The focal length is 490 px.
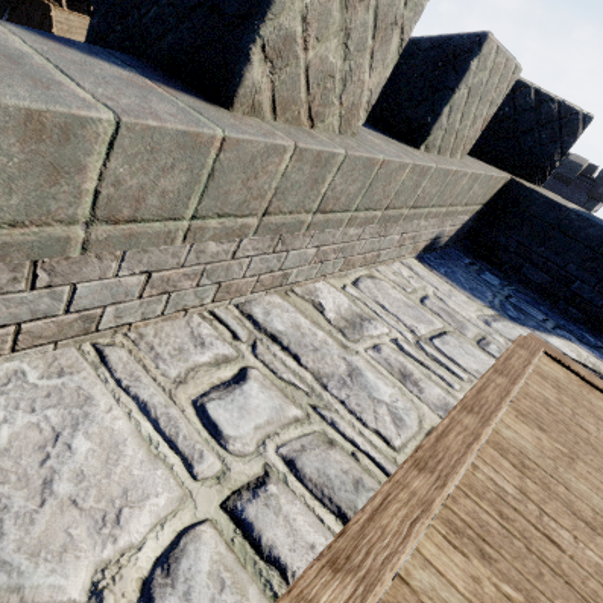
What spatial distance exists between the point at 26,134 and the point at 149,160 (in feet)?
1.55

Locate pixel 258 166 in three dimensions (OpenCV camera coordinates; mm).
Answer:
(-206, -619, 2200)

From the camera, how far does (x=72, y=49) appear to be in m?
1.90

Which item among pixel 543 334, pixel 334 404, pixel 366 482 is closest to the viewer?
pixel 366 482

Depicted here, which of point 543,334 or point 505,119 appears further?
point 505,119

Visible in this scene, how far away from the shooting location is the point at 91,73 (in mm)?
1723

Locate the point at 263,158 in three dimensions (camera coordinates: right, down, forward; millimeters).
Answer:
(-184, -650, 2191)

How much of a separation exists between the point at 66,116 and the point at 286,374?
65.9 inches

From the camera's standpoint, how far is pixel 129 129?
1.52 meters

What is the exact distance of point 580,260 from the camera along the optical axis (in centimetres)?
624

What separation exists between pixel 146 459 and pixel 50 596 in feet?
1.79

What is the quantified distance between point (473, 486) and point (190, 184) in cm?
201

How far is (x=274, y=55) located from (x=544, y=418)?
2.97 metres

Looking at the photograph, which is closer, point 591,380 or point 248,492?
point 248,492

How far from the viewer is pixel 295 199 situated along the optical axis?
8.71ft

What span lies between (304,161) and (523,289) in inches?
187

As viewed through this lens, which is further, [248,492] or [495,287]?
[495,287]

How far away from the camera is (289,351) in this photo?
277 cm

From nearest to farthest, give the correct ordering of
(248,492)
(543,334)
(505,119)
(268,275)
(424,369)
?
(248,492) → (268,275) → (424,369) → (543,334) → (505,119)

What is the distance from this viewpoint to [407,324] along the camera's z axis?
152 inches

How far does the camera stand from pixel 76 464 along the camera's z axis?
5.15 feet

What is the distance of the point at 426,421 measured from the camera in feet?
9.40

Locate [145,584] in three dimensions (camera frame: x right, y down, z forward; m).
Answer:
(-0.46, 0.83, 1.39)
